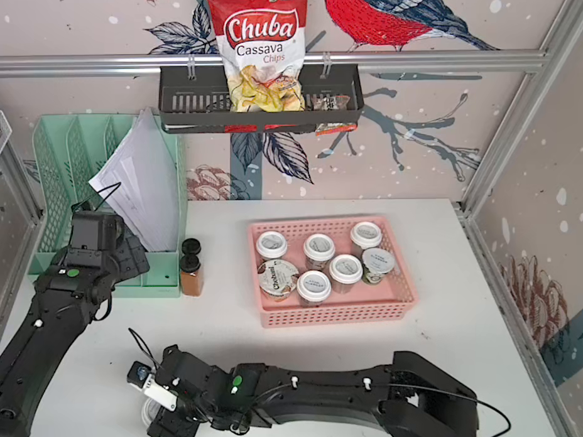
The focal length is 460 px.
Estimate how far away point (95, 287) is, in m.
0.602
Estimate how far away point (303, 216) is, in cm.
123.8
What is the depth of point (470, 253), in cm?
114.4
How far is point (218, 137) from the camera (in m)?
1.142
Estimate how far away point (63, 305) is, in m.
0.554
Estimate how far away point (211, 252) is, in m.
1.140
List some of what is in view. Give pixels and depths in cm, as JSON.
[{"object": "brown foil-lid yogurt cup", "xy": [277, 279], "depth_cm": 101.7}, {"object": "green white-lid yogurt cup", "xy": [377, 262], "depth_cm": 103.4}, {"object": "green plastic file organizer", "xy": [69, 151], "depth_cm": 102.7}, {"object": "orange spice jar black lid", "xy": [191, 275], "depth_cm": 100.0}, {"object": "red Chuba cassava chips bag", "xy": [262, 77], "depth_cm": 87.0}, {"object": "white paper stack", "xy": [139, 176], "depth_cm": 97.2}]
